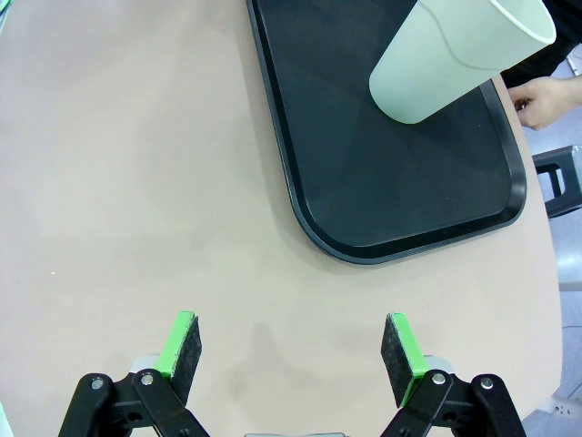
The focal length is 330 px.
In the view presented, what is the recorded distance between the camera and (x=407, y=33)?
0.20 metres

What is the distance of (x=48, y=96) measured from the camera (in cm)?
22.6

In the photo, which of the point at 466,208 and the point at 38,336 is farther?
the point at 466,208

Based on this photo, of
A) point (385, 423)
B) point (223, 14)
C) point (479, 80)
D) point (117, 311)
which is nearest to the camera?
point (479, 80)

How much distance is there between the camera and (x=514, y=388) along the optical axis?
27.3 centimetres

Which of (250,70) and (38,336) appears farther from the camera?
(250,70)

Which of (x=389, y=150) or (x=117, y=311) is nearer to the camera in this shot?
(x=117, y=311)

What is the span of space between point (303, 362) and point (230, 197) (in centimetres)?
13.9

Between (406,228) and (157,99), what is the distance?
9.27 inches

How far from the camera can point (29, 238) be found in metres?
0.21

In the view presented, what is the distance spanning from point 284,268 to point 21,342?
0.771 ft

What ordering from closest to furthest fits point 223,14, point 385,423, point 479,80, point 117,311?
point 479,80 → point 117,311 → point 385,423 → point 223,14

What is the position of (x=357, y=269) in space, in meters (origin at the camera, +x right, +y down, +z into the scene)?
(0.052, 0.035, 0.258)

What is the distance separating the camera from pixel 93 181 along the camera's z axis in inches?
8.92

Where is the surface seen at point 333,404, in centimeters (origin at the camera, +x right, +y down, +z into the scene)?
(3.3, 14.4, 23.8)

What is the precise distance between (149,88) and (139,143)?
0.05 meters

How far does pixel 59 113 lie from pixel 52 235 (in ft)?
0.36

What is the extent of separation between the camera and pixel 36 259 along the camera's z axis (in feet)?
0.68

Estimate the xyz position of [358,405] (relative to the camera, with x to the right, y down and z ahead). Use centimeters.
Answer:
(5.5, 14.9, 24.1)

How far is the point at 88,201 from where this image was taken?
0.734ft

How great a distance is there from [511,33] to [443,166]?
0.17m

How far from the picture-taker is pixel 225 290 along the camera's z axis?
236 millimetres

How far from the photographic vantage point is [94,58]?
0.24 metres
